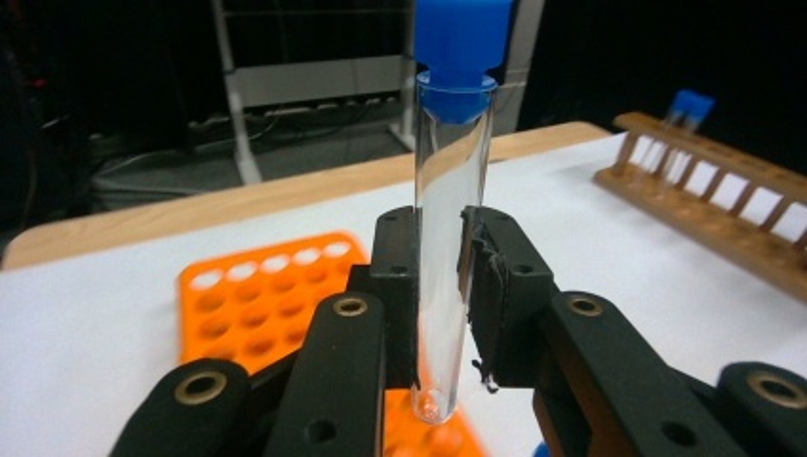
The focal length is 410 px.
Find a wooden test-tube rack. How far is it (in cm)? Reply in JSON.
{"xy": [747, 242], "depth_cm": 40.1}
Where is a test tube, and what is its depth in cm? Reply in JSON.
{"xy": [455, 111], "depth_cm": 6.4}
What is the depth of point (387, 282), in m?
0.08
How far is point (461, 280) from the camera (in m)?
0.09
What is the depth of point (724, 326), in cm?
33.0
